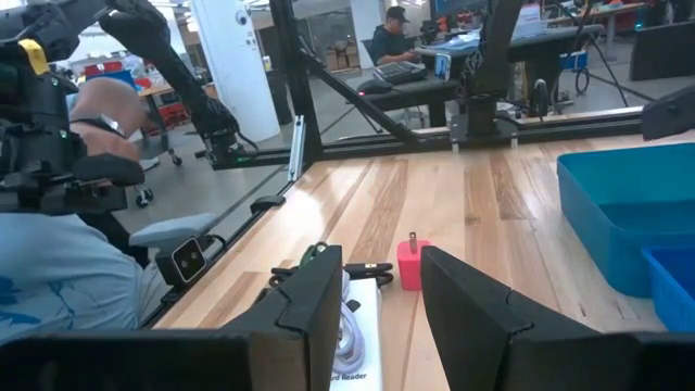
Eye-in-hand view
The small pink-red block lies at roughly 34.4 cm from the camera.
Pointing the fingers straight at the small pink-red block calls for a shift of 4.8 cm to the right and 12.5 cm down.
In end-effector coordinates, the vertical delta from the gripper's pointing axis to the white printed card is 13.8 cm down.
